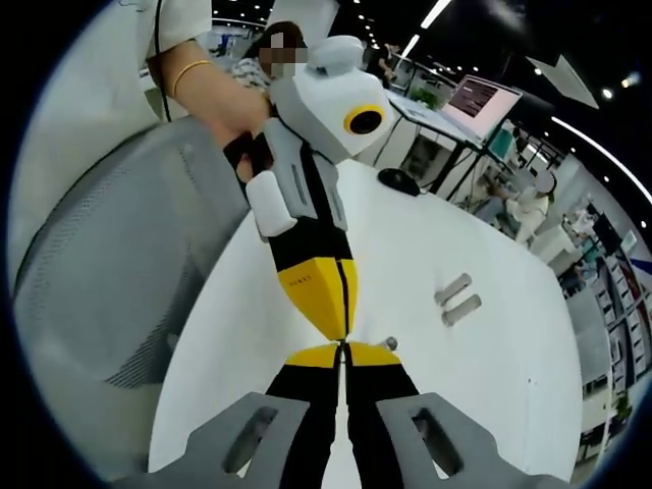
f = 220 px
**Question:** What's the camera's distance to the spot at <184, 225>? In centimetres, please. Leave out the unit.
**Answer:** 22.0

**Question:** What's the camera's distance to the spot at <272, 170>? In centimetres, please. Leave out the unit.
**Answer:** 10.0

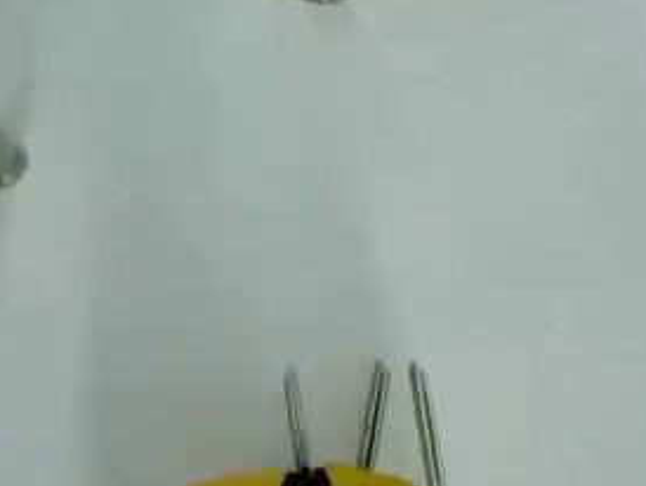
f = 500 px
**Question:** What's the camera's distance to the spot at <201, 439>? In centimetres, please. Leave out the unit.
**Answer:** 12.2

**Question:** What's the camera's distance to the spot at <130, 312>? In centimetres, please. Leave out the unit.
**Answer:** 13.6

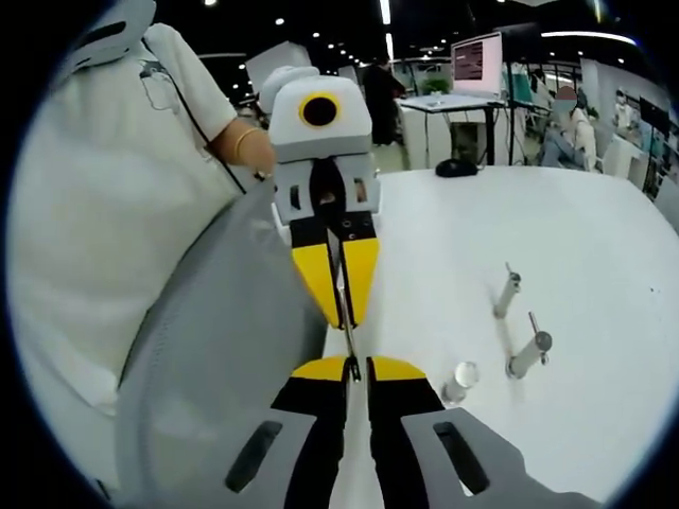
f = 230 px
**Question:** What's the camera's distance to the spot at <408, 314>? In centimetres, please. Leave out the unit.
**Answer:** 25.0

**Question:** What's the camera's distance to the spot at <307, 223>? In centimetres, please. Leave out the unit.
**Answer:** 13.2

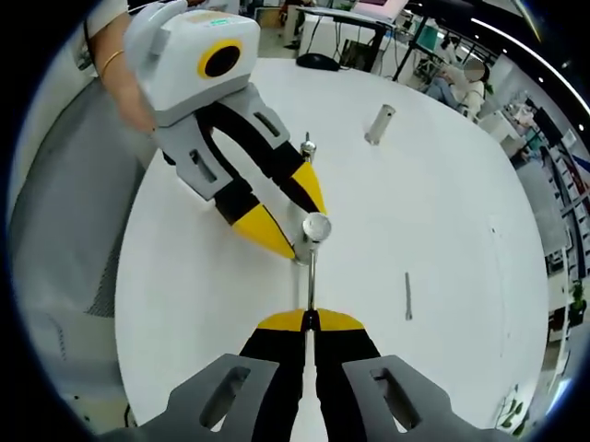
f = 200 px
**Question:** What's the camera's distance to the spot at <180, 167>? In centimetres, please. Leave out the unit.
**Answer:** 9.7

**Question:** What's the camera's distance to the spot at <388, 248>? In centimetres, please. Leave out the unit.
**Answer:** 19.7

